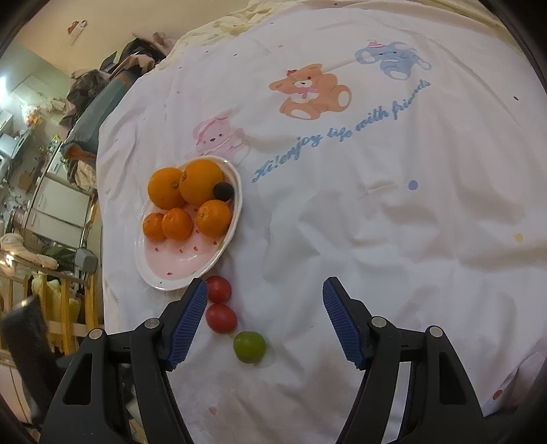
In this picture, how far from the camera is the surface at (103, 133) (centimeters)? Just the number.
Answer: 41.3
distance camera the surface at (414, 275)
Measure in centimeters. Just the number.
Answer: 14.0
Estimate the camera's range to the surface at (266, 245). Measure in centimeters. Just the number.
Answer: 22.0
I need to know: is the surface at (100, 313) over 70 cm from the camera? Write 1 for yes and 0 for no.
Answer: 1
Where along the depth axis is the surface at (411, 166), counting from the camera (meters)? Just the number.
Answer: 0.163
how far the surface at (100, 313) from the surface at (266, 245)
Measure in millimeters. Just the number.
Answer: 1700
